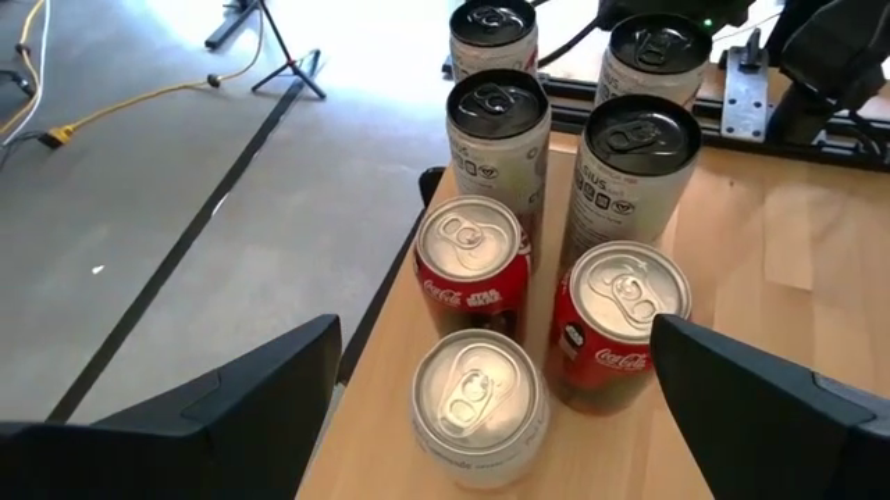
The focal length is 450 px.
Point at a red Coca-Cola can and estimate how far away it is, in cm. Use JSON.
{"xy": [470, 245], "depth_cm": 23.0}
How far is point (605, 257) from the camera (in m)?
0.216
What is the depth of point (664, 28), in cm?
25.1
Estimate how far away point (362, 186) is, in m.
1.675
